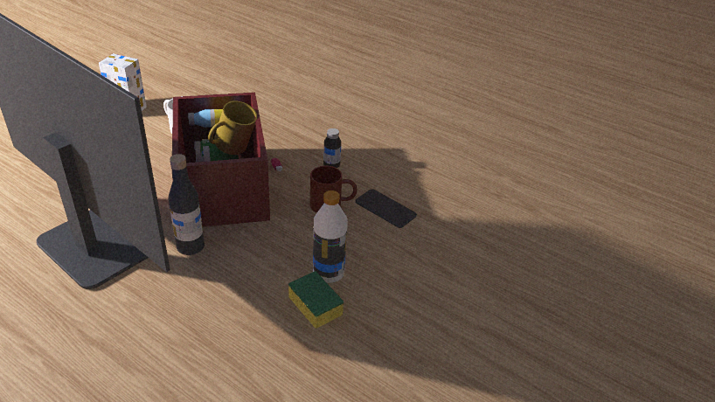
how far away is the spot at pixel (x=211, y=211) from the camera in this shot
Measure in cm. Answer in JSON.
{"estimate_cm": 138}
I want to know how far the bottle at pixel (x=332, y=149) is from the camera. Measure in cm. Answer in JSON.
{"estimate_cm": 158}
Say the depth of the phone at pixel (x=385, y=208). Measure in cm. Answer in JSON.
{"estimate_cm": 149}
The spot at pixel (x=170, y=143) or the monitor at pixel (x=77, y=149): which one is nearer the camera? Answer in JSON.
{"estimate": "monitor at pixel (x=77, y=149)"}
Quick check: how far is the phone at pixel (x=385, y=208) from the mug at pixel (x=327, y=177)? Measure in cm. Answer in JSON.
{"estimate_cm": 16}
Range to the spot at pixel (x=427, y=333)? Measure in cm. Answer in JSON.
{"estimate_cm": 120}
